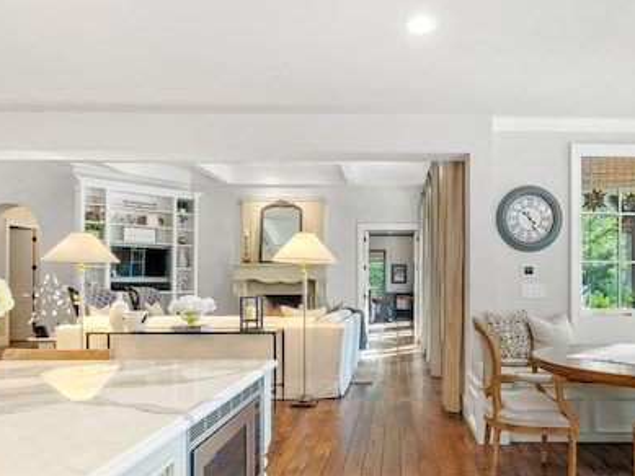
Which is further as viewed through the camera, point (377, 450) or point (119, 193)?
point (119, 193)

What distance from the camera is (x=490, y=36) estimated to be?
2788 millimetres

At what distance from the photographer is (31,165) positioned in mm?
8480

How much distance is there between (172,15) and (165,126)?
168cm

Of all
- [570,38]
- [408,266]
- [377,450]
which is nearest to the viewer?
[570,38]

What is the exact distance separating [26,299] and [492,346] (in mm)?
8748

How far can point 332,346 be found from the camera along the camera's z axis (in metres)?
4.80

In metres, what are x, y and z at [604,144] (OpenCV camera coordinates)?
(2.52, -0.83, 4.12)

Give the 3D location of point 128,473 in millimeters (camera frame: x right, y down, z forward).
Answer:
(-396, 505, 1103)

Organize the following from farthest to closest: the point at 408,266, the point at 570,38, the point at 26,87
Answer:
the point at 408,266, the point at 26,87, the point at 570,38

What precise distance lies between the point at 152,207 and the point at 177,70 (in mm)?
5409

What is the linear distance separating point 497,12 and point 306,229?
6447 millimetres

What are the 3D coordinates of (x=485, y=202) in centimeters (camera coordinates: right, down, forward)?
(140, -29, 401)

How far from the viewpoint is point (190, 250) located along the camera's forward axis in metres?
8.92

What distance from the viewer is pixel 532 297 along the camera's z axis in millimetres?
4094

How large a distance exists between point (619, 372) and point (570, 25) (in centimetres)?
186

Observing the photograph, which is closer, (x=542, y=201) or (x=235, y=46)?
(x=235, y=46)

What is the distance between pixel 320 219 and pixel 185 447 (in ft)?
24.7

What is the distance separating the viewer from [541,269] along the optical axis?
13.5ft

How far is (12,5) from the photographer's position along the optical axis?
2885mm

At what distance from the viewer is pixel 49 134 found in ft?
14.9

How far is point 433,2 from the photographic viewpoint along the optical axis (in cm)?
250

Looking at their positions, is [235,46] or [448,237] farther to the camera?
[448,237]
